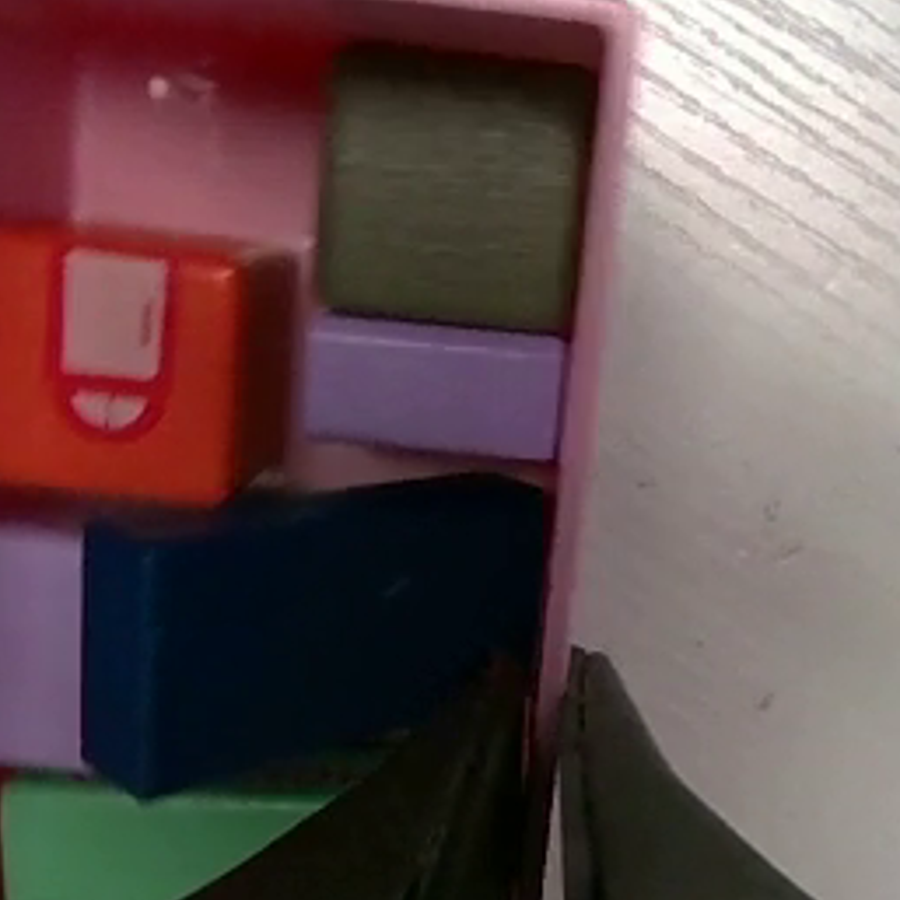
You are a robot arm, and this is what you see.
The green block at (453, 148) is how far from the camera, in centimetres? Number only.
14.4

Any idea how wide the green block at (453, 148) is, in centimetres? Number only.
2.7

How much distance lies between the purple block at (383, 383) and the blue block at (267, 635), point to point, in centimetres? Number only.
3.0

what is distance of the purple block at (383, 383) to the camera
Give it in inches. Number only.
5.9

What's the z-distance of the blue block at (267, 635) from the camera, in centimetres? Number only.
14.8

